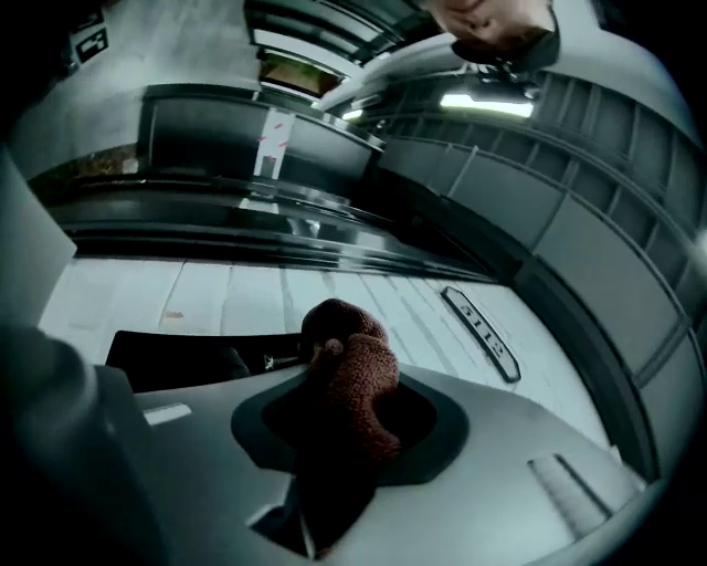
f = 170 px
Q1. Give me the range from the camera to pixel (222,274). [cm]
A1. 16.8

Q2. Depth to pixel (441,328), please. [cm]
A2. 27.2

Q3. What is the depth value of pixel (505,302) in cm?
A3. 68.4

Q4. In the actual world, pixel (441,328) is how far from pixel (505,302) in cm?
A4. 75.3

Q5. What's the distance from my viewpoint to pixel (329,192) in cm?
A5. 198.8

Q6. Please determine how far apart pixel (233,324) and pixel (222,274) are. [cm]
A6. 7.2

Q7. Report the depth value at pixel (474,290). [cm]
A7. 54.5

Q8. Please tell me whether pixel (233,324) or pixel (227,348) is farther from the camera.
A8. pixel (233,324)

